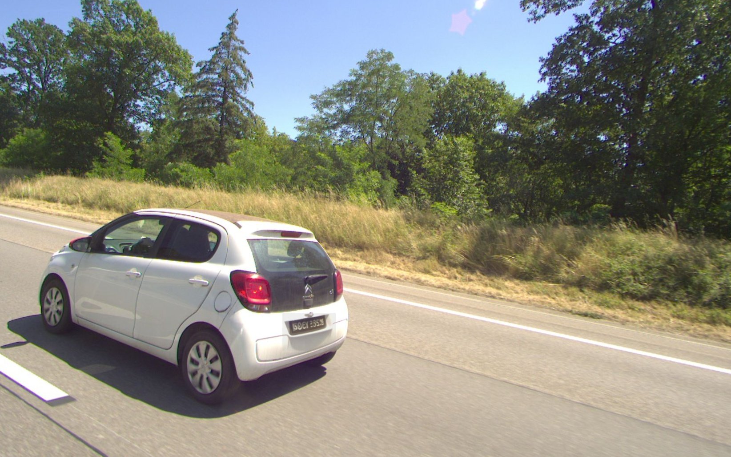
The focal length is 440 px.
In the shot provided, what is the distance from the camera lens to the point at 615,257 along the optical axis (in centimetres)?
1403

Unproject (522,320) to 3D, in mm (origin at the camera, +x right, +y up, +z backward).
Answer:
(3438, -1955, -9873)

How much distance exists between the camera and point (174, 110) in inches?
1477

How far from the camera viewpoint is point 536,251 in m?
14.8

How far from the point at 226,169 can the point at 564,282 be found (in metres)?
21.7

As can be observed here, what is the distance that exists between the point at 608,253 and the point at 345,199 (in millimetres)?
12851

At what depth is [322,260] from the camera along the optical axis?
3.05 m

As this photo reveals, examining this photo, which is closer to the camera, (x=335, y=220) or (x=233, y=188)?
(x=335, y=220)

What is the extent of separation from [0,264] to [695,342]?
14.5 metres

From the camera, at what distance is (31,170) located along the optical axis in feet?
138

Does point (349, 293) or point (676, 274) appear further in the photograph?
point (676, 274)

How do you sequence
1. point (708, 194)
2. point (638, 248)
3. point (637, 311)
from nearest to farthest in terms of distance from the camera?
point (637, 311) → point (638, 248) → point (708, 194)

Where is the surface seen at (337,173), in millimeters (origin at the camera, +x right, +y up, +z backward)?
(-1529, 2857, -23788)

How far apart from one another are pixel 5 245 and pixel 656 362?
568 inches

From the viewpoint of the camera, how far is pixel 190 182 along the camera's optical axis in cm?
2956

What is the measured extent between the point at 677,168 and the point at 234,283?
22.4 meters

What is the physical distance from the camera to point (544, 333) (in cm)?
861

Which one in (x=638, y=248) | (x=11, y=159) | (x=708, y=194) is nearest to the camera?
(x=638, y=248)

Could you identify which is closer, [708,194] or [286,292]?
[286,292]

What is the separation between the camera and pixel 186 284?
354cm

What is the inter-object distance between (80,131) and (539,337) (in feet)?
146

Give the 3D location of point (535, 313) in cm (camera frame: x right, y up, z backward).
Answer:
(429, -208, -1140)

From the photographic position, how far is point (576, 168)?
2504 cm
